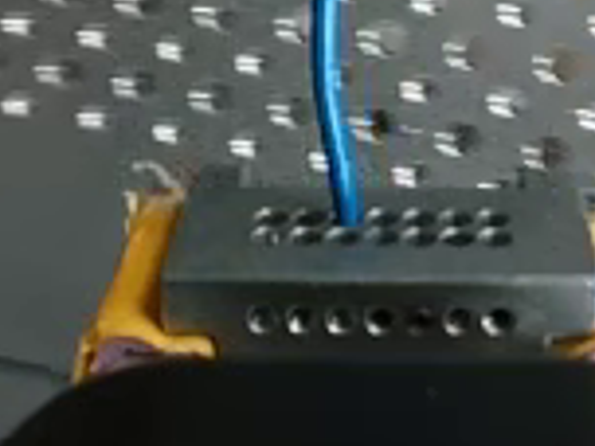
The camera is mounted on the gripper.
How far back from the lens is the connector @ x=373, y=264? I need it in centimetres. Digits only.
11.6

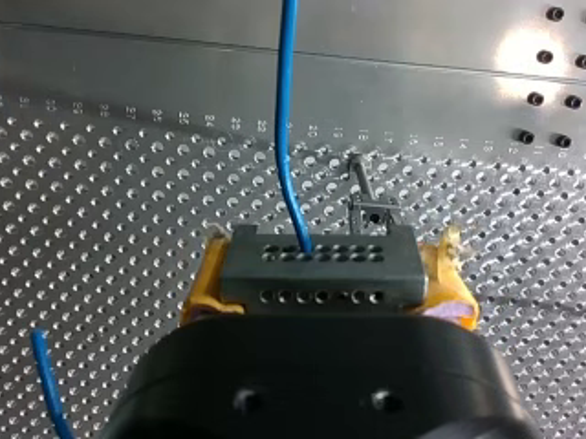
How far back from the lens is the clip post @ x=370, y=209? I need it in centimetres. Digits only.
33.4

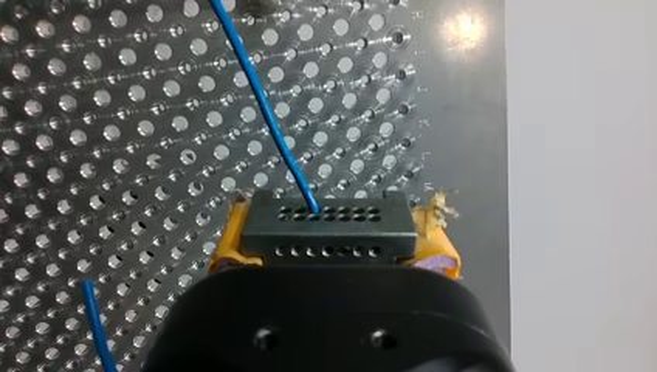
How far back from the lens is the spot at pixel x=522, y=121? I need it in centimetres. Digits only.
28.5

